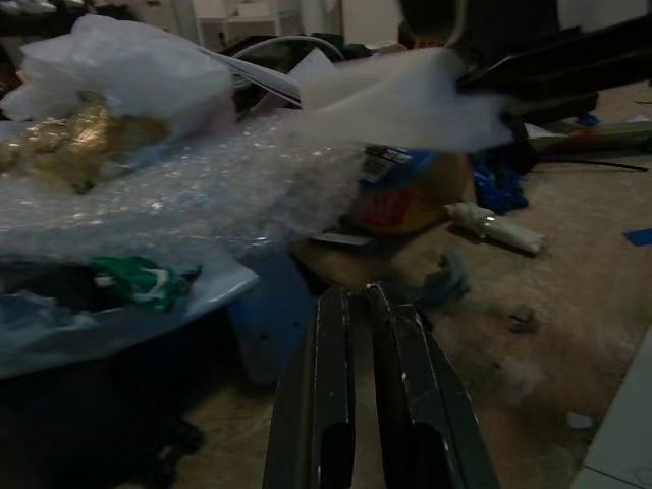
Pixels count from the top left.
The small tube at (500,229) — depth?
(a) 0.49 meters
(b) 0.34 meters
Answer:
b
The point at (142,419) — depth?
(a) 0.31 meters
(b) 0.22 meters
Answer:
b
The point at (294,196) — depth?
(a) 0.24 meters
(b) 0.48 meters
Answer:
a
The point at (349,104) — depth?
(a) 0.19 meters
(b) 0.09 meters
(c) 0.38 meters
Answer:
a
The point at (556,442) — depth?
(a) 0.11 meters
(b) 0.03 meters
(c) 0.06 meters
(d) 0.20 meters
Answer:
d
